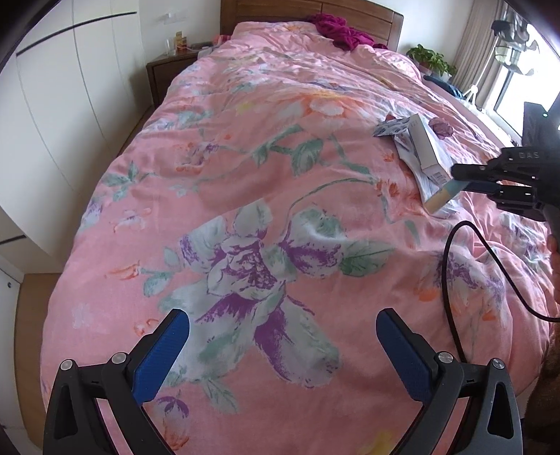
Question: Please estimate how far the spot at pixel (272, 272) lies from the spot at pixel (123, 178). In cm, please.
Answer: 31 centimetres

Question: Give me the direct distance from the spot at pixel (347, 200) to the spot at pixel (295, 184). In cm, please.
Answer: 6 centimetres

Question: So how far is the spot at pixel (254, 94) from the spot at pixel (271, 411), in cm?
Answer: 49 centimetres

